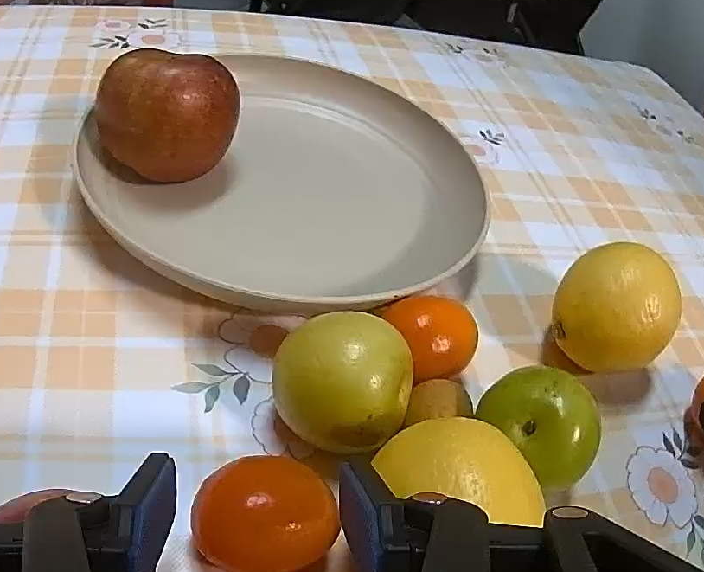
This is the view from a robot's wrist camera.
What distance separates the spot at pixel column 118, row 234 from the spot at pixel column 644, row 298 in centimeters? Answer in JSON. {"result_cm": 21.2}
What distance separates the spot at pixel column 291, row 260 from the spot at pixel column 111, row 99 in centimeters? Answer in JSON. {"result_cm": 10.7}
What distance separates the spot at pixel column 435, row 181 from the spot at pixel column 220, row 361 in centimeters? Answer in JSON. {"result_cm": 16.4}
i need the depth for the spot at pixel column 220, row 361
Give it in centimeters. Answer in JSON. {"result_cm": 23.8}
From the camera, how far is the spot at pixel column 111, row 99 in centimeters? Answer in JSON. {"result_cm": 26.1}
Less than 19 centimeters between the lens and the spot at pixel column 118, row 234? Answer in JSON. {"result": false}
